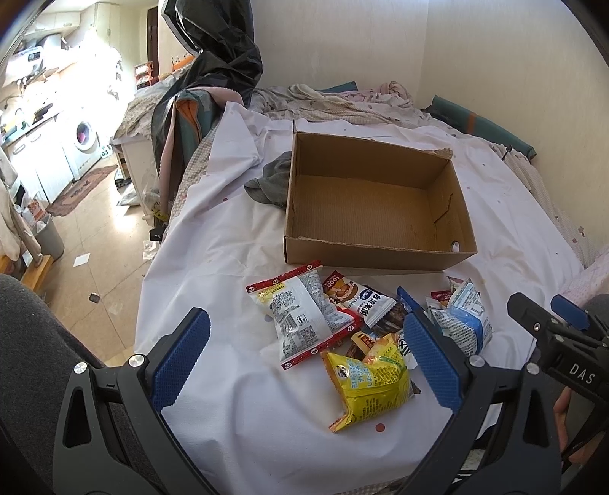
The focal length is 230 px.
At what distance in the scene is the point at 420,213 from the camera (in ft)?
1.36

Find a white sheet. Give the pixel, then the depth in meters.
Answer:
(228,236), 0.381 meters

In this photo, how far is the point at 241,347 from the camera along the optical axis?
250 mm

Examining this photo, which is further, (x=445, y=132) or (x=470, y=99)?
(x=470, y=99)

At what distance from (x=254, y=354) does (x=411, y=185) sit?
16.19 inches

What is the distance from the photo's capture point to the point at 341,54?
1.34m

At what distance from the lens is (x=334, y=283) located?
0.30 meters

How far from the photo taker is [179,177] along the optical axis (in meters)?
0.59

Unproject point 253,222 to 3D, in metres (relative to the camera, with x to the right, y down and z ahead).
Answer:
(-0.094, -0.038, 0.409)

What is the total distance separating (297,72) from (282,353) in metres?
1.83

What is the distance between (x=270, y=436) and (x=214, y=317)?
0.534ft

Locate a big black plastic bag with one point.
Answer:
[217,50]

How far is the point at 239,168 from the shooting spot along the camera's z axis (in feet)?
1.63

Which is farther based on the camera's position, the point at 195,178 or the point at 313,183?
the point at 195,178

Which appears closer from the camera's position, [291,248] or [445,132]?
[291,248]

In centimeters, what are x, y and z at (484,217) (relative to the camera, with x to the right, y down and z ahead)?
(44.7, -6.5, 46.0)

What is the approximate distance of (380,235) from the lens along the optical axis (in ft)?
1.28

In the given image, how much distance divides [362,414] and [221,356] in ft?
0.54

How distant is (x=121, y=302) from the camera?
0.76 m

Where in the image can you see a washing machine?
(86,139)
